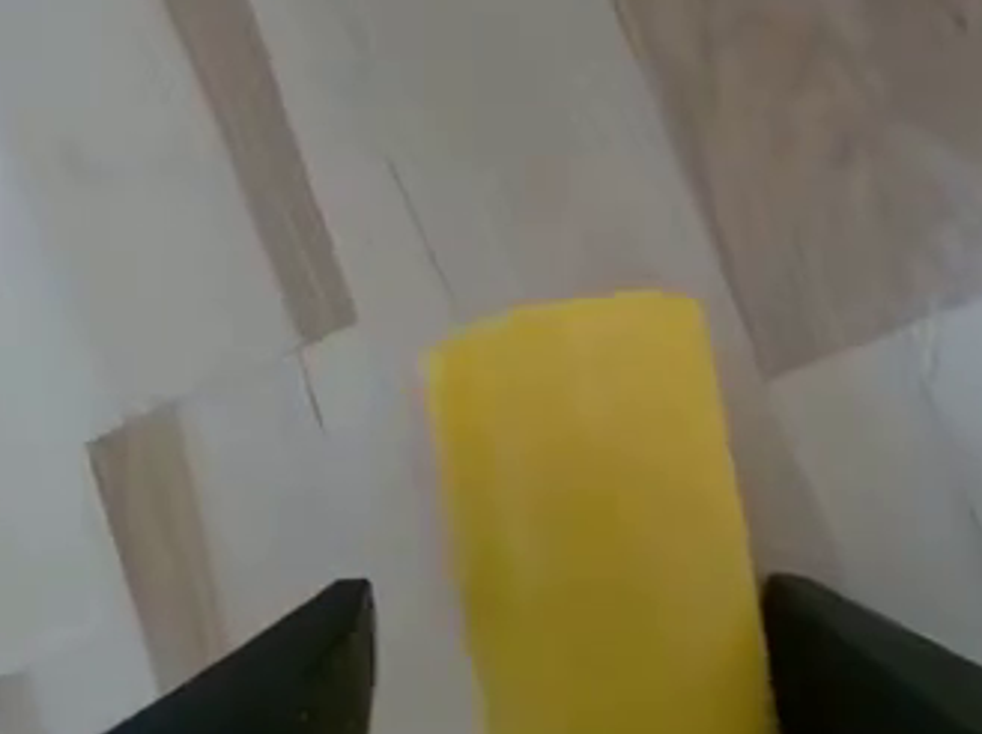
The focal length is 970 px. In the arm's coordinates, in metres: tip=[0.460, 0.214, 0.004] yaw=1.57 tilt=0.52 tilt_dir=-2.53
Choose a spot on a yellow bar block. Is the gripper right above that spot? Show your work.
Yellow bar block: pixel (601, 553)
Going straight down, the gripper lands at: (581, 626)
Gap right in the picture ≈ 0.007 m
Gap up in the picture ≈ 0.008 m
Picture right, in the arm's axes = (cos(yaw), sin(yaw)) = (cos(1.57), sin(1.57)) = (0.001, 1.000)
Picture up, in the arm's axes = (-sin(yaw), cos(yaw)) = (-1.000, 0.001)
Move = gap right × picture right + gap up × picture up = 0.007 × (0.001, 1.000) + 0.008 × (-1.000, 0.001) = (-0.008, 0.007) m
Goal = tip + move = (0.460, 0.214) + (-0.008, 0.007) = (0.452, 0.221) m
Length of the move = √((-0.008)² + 0.007²) = 0.011 m
Lined up (within 0.02 m)? 0.011 < 0.02, so yes
